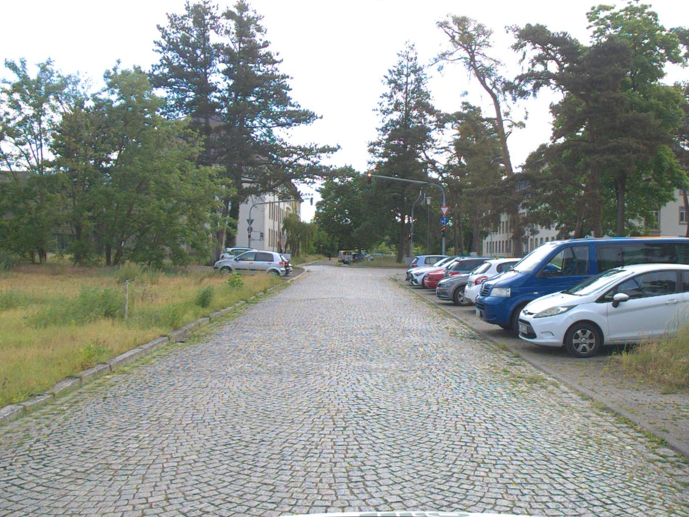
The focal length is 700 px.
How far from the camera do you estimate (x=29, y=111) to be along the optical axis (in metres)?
36.1

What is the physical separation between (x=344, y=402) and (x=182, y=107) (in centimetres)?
4967

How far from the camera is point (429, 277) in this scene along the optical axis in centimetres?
2835

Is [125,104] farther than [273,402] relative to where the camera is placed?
Yes

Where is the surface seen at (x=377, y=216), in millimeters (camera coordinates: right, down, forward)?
(3712, -4497, 79039)

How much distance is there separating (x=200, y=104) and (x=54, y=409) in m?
51.5

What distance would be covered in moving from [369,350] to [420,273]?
21429 millimetres

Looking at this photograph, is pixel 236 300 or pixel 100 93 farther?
pixel 100 93

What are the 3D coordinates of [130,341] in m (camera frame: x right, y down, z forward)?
(-3.42, 1.26, 11.29)

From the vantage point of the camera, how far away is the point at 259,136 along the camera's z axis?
6031 cm

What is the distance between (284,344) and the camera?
1171cm

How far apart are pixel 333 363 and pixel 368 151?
7082 centimetres

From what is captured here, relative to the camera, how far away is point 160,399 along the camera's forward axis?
24.6 ft

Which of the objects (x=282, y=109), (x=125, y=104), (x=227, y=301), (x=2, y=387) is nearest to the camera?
(x=2, y=387)

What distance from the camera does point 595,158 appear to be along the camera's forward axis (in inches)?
1391

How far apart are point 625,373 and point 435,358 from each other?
275 centimetres

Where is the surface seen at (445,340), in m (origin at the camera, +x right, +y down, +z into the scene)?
(1.94, 1.49, 13.26)

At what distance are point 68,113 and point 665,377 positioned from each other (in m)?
35.3

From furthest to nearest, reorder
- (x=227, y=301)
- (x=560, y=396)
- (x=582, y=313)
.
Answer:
(x=227, y=301) → (x=582, y=313) → (x=560, y=396)

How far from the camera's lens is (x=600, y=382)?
29.5 feet

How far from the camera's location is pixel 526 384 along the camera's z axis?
885cm

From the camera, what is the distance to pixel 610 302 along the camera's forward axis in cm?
1137

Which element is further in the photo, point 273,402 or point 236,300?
point 236,300
